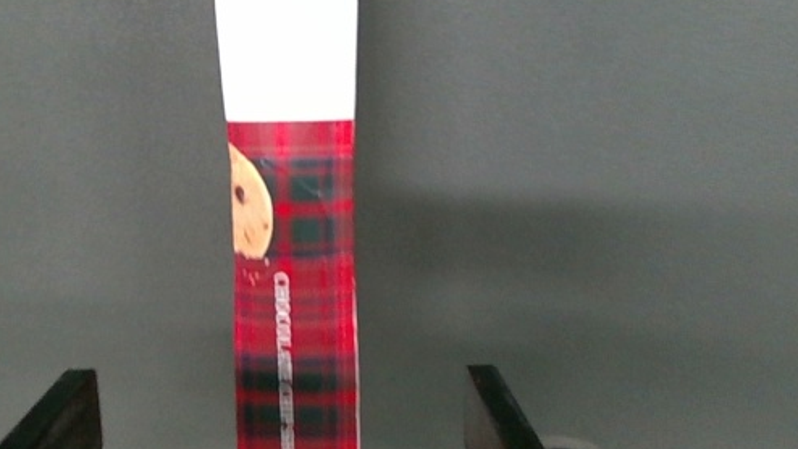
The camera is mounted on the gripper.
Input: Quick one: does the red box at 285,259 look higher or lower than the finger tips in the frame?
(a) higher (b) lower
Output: a
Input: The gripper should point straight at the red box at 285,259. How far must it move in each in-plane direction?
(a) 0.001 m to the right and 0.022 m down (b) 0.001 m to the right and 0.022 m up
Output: b
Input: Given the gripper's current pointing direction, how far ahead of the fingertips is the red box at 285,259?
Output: 0.024 m
